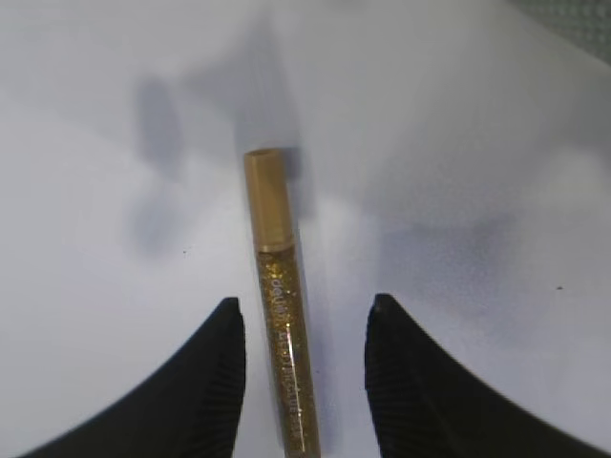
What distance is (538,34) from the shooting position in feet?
0.480

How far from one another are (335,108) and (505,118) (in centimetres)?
5.6

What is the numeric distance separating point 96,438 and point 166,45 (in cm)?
11.6

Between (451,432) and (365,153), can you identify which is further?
(365,153)

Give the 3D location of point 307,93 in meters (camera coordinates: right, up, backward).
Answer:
(0.000, 0.038, -0.150)

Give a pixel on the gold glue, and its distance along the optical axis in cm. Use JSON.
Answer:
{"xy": [282, 316], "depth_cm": 16.1}

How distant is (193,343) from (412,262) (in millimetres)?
98

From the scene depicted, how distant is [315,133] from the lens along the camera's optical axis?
0.505 feet

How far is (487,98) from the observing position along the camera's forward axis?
152 millimetres

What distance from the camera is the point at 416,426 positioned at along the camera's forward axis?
7.7 centimetres

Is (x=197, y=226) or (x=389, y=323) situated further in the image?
(x=197, y=226)

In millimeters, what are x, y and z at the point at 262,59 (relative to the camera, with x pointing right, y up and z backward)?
(-14, 47, -146)

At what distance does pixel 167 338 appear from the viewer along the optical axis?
0.176m

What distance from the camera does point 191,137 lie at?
0.502 ft

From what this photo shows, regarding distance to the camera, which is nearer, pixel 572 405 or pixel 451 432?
pixel 451 432

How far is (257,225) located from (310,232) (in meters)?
0.022

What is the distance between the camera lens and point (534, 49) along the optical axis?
148 mm

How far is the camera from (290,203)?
0.161 metres
